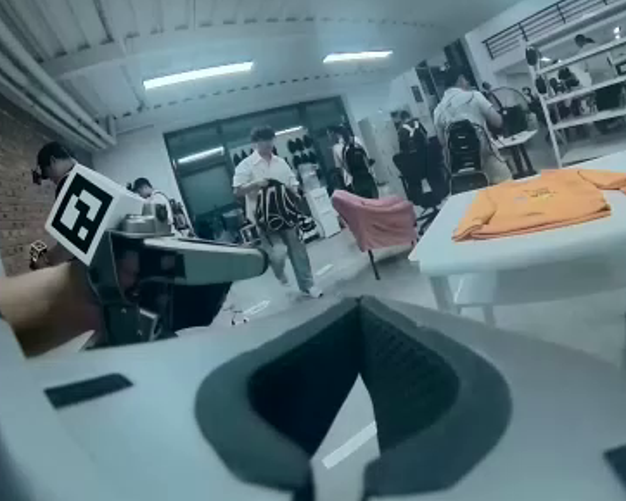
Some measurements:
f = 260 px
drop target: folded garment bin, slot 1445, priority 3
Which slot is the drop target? Slot 1445
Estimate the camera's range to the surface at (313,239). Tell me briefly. Roughly 4.69 m.
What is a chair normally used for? Sitting on.
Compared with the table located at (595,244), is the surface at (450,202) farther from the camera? Yes
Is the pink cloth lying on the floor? No, it's draped over a chair.
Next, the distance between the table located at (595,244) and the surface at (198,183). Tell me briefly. Straight line: 4.70 m.
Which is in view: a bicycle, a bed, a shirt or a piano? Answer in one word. Shirt
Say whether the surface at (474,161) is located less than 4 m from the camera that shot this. Yes
